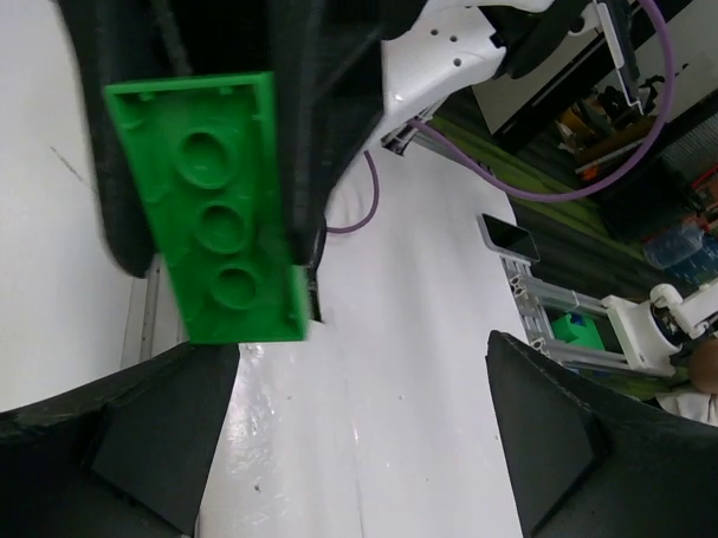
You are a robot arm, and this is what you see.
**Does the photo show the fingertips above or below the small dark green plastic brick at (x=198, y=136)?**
below

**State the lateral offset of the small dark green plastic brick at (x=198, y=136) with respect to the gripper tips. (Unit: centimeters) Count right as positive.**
-3.1

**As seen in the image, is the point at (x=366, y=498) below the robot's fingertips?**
yes

